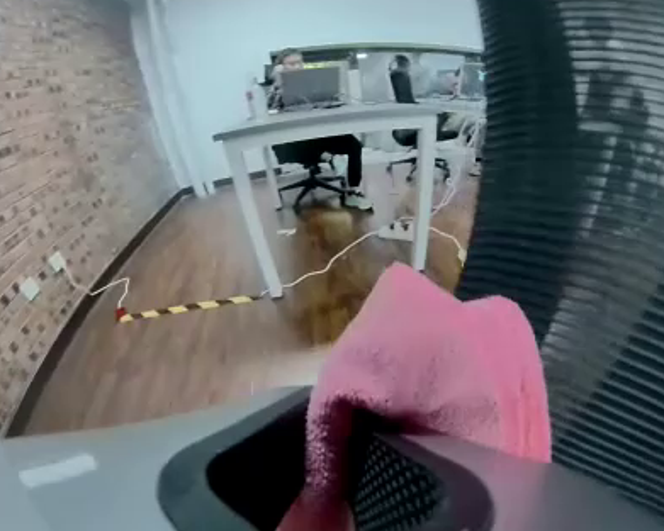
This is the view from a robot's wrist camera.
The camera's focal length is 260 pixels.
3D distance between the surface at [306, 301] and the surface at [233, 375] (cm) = 45
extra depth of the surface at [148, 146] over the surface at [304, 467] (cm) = 203
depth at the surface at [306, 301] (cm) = 116
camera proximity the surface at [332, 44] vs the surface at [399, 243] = surface at [399, 243]
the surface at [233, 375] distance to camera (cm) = 88
